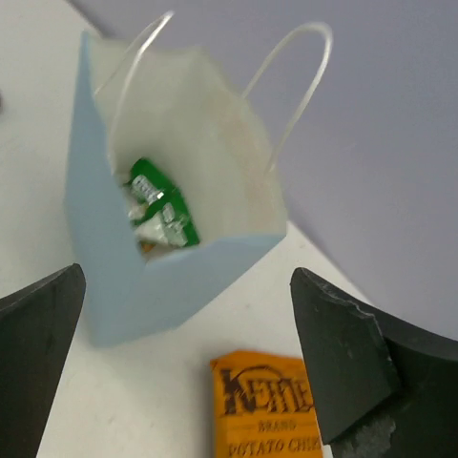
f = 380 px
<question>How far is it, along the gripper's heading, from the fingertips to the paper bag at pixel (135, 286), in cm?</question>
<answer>5.2 centimetres</answer>
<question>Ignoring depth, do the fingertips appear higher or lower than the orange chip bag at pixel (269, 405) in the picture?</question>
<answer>higher</answer>
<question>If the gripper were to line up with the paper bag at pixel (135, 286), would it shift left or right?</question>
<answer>left</answer>
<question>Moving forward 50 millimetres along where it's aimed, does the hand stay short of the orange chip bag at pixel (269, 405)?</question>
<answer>nope</answer>
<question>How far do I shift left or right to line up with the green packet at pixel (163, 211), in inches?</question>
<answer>1.7 inches to the left</answer>
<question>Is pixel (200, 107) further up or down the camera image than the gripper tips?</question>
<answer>up</answer>
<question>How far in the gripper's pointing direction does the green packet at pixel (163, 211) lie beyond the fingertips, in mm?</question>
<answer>228 millimetres</answer>
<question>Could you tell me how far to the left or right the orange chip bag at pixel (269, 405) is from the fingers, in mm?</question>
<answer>84 millimetres to the right</answer>
